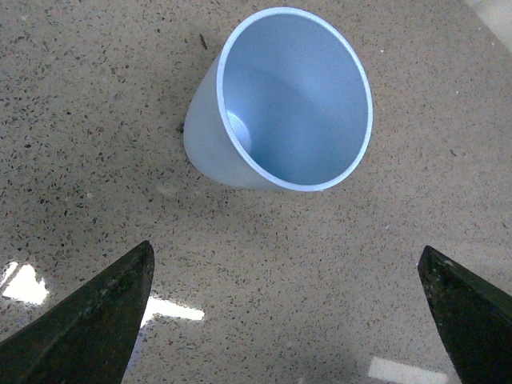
<question>I need to center on the blue cup near [298, 104]. Shift left or right? Format: JSON</question>
<answer>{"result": "right"}</answer>
<question>Report the distance the blue cup near [298, 104] lies ahead of the fingertips along the gripper's heading. In inches, please. Format: JSON</question>
<answer>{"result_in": 5}</answer>
